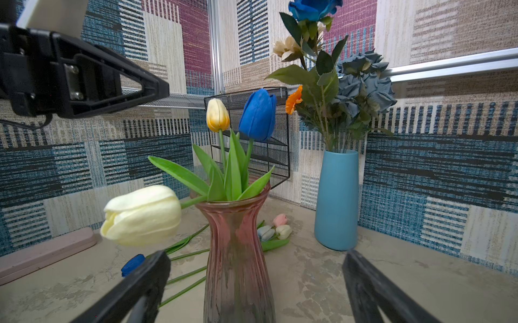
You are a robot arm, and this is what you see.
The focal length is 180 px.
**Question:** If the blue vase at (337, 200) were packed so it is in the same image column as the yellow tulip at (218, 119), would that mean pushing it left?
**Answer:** Yes.

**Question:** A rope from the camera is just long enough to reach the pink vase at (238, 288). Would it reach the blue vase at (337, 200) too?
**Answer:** No.

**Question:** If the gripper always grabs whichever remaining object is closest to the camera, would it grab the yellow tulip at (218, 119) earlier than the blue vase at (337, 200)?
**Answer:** Yes.

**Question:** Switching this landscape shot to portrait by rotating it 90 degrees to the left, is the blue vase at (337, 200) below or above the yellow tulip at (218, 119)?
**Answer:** Above.

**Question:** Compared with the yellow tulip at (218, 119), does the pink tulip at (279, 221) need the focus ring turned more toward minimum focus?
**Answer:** No.

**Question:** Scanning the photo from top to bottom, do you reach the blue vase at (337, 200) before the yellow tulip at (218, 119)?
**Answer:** No.

